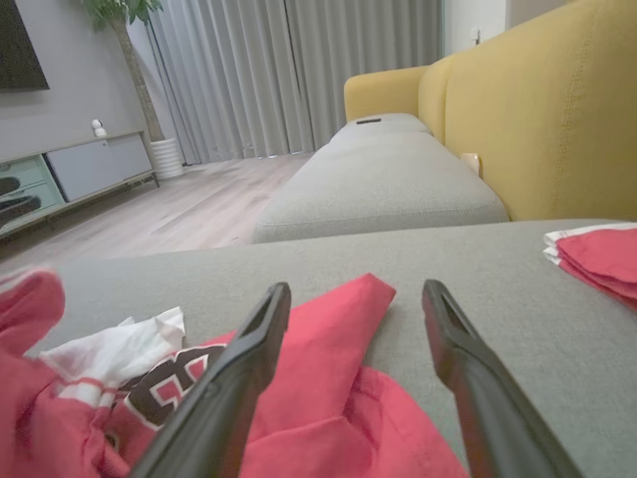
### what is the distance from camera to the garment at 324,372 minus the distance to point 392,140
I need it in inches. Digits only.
-42.4

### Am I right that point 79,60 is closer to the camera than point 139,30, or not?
Yes.

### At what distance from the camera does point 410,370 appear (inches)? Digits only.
8.7

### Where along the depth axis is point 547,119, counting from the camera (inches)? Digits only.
20.5

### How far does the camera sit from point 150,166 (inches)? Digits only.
121.3

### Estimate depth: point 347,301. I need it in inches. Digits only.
9.3

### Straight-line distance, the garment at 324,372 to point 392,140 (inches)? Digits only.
47.5

